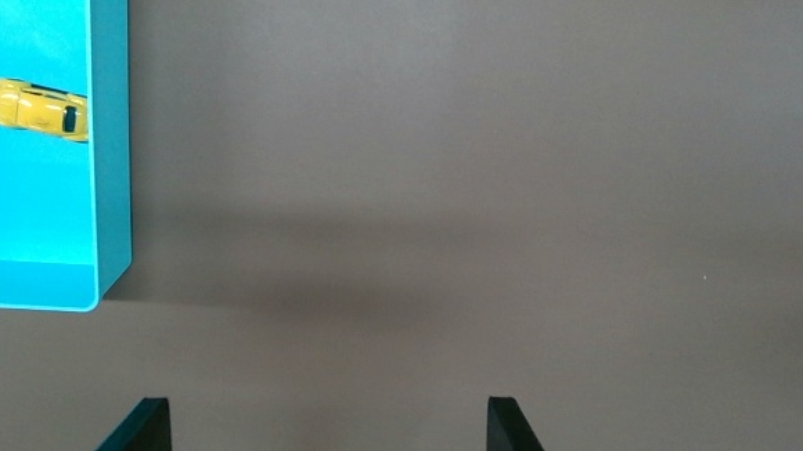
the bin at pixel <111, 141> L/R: Left
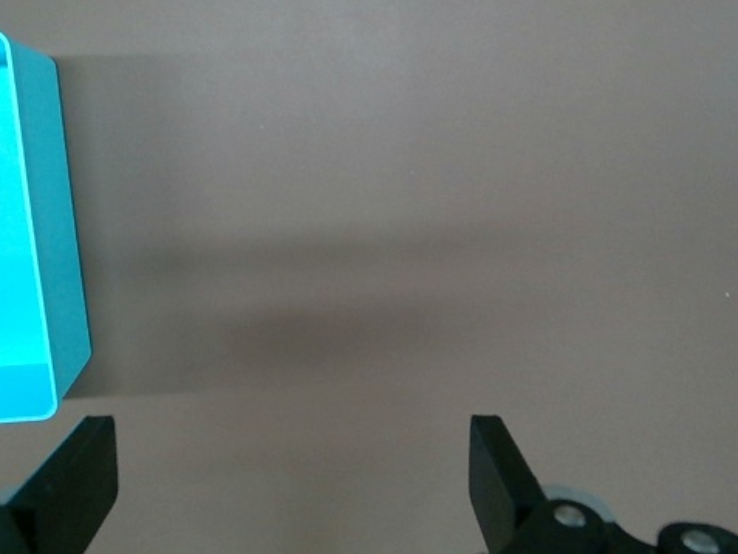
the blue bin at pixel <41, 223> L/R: Left
